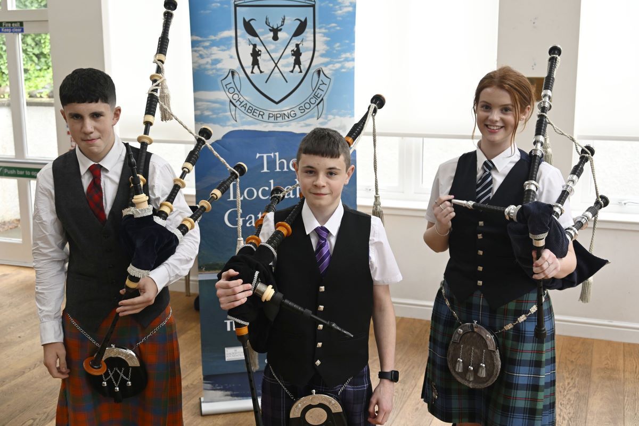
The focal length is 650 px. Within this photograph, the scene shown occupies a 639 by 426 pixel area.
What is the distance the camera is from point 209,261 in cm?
285

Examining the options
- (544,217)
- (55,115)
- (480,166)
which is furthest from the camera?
(55,115)

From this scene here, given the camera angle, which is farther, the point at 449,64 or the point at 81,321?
the point at 449,64

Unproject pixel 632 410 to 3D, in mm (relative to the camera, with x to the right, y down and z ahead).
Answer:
(1399, 883, 2881)

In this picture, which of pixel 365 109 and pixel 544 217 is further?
pixel 365 109

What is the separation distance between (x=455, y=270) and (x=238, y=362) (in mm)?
1303

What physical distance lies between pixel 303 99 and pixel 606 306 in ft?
7.15

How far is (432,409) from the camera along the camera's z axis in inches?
82.8

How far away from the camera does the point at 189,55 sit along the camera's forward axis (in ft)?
13.7

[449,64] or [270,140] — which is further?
[449,64]

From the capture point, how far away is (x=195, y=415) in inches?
114

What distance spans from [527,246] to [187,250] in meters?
1.01

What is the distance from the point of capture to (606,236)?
363 cm

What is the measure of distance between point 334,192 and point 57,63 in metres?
3.27

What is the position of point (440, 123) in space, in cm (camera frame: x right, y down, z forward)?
(72, -53, 384)

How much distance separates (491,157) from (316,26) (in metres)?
1.08

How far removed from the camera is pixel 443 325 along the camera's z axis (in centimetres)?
206

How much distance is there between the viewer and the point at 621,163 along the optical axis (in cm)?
380

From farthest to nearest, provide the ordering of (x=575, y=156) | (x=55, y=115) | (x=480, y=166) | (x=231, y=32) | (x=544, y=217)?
(x=55, y=115), (x=575, y=156), (x=231, y=32), (x=480, y=166), (x=544, y=217)

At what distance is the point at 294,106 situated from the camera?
2738 millimetres

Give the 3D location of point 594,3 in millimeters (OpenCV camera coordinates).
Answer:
(1497, -1140, 3520)

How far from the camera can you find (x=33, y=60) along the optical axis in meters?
4.74

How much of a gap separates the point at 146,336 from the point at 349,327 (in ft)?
2.26
